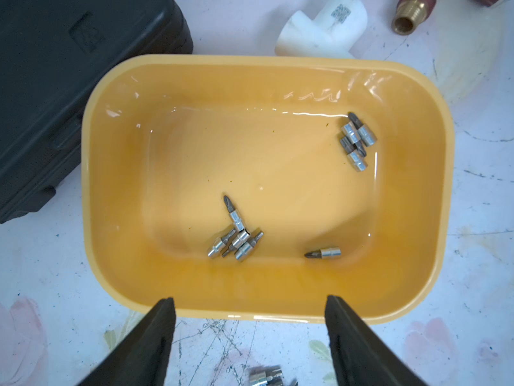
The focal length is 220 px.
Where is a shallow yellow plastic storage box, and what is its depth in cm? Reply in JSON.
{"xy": [199, 127], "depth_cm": 20.3}
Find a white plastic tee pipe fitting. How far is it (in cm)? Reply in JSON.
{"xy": [325, 36], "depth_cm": 16.4}
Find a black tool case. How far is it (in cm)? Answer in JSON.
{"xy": [30, 52], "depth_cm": 14.2}
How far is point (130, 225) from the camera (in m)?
0.188
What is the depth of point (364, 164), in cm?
19.6
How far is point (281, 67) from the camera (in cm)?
13.8
